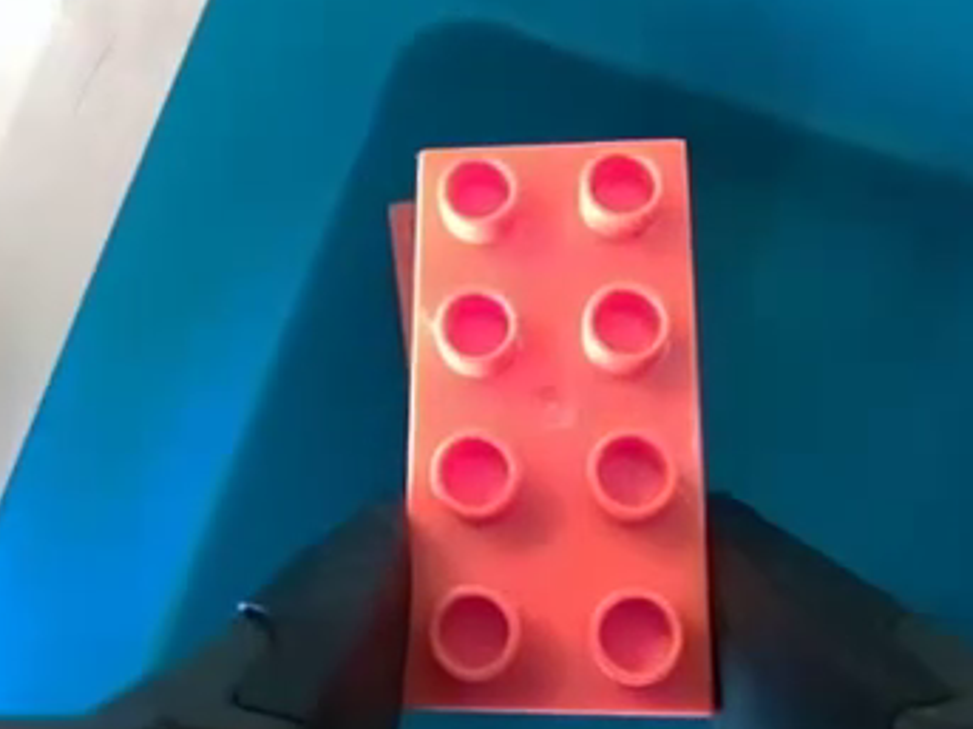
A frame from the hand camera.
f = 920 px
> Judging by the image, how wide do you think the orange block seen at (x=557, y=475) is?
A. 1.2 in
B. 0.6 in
A.
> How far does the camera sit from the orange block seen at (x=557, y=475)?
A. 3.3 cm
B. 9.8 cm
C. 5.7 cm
B.
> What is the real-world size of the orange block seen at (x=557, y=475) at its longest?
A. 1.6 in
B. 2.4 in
B.
